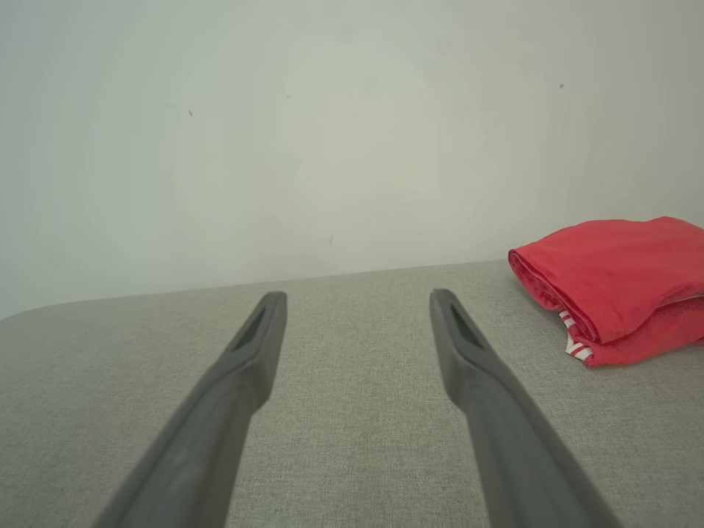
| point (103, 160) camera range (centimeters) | 66.8 |
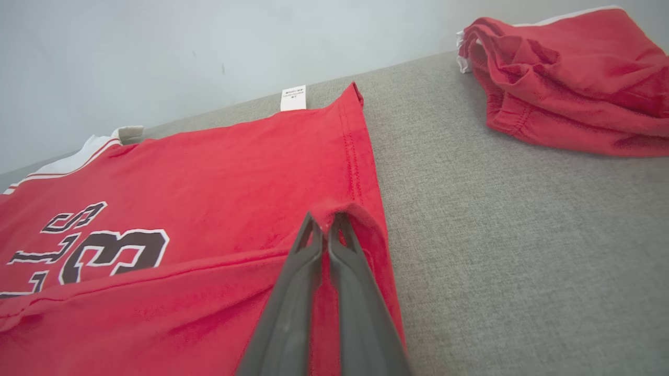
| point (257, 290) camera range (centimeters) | 13.3 |
